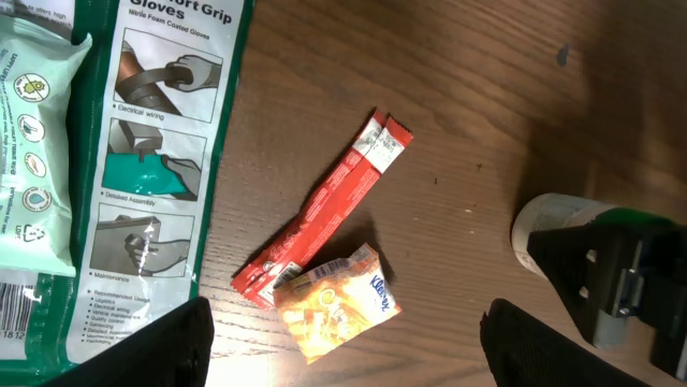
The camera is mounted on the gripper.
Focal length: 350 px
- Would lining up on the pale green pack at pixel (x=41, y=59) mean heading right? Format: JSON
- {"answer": false}
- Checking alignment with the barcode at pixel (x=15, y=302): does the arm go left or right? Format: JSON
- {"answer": "left"}
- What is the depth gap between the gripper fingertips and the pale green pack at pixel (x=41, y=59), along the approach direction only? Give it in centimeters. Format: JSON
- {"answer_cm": 9.6}
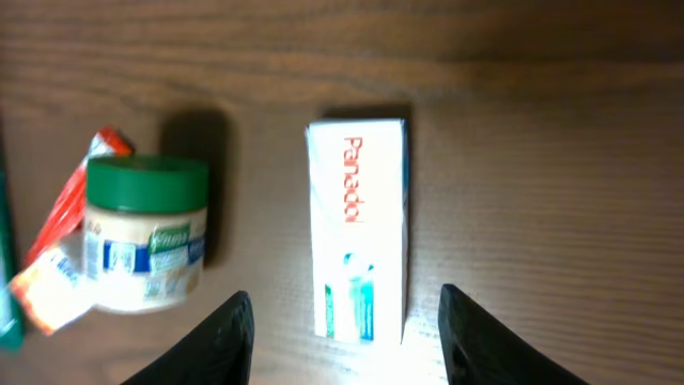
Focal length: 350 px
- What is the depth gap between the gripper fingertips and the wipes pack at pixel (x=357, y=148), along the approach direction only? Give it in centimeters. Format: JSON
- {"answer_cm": 10.2}
